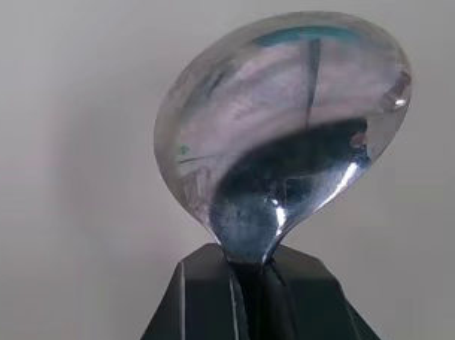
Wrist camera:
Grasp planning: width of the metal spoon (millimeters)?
46 millimetres
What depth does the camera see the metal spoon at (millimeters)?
91 millimetres
